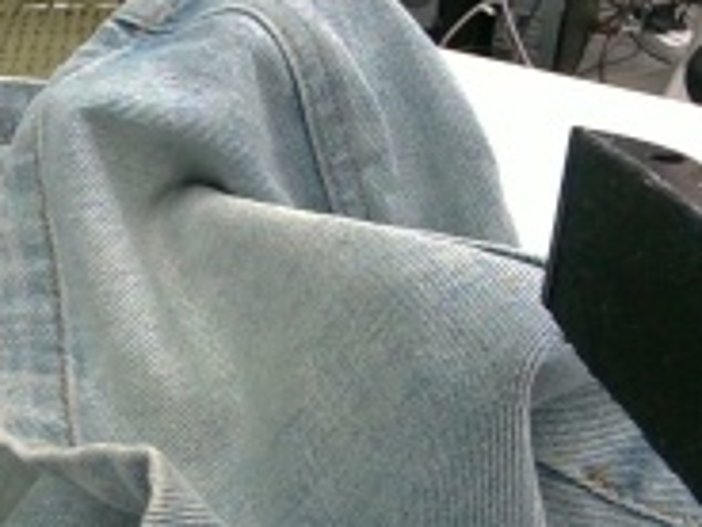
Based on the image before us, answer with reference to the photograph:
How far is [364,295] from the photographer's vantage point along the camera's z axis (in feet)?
0.49

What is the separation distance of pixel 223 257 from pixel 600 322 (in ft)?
0.26

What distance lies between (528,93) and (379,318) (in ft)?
1.21

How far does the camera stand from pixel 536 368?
13.6cm

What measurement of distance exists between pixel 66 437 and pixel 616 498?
0.327 ft

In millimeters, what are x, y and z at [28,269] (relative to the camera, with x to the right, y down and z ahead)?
(-66, 1, 163)

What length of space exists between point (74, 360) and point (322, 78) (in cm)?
8.5

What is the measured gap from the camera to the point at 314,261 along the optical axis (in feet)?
0.51

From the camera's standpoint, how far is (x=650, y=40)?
1968mm

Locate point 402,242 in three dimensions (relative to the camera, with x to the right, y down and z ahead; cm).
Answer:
(0.9, -0.4, 15.4)

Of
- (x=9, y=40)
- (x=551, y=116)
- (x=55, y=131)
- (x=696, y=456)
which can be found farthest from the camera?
(x=9, y=40)

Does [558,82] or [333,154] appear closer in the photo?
[333,154]

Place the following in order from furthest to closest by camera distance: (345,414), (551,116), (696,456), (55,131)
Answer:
1. (551,116)
2. (55,131)
3. (345,414)
4. (696,456)

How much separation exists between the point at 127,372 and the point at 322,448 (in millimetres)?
40

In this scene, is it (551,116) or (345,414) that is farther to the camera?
(551,116)

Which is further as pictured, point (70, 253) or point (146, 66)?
point (146, 66)

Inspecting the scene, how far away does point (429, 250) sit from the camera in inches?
6.00

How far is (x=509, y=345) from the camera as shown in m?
0.14

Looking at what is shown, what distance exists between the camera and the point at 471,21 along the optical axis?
1733 mm

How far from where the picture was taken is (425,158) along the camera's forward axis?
8.26 inches

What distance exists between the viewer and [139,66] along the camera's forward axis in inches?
7.22

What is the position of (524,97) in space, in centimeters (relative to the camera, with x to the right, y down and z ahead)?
(9.4, -9.3, 48.6)

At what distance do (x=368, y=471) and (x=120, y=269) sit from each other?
62 millimetres
